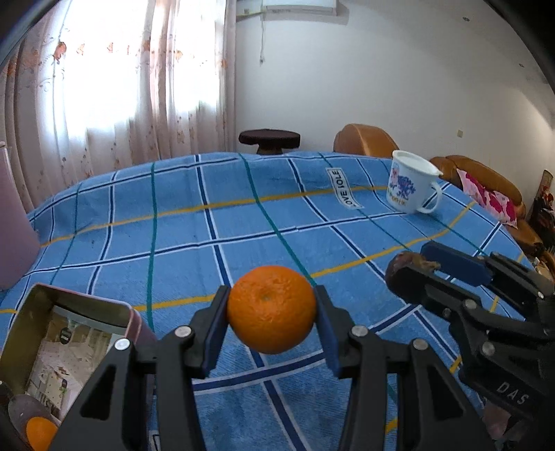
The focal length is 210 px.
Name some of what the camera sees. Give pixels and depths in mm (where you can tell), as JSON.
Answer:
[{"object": "blue checked tablecloth", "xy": [208, 222], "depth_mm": 271}, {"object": "shiny metal tin", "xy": [66, 333]}]

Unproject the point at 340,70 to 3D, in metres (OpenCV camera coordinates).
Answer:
(0.743, -1.802, 1.676)

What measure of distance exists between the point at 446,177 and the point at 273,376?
8.411 feet

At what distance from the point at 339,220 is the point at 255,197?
0.129m

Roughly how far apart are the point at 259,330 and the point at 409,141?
273.4 centimetres

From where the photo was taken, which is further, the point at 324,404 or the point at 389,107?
the point at 389,107

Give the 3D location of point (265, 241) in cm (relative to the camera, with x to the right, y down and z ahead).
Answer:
(-0.6, 0.5, 24.7)

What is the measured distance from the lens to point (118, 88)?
2.300ft

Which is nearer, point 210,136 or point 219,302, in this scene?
point 219,302

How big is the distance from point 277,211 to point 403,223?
0.690ft

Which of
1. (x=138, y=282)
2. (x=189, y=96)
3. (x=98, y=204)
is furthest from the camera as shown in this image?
(x=189, y=96)

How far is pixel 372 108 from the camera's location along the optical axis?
6.050 ft

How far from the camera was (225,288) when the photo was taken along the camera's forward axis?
0.108 metres

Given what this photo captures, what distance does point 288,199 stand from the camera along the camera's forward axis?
326 millimetres

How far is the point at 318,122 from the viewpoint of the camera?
2074mm

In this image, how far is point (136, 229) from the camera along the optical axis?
25.2cm

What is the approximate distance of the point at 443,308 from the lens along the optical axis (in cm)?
7.1

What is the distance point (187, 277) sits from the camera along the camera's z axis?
0.638ft
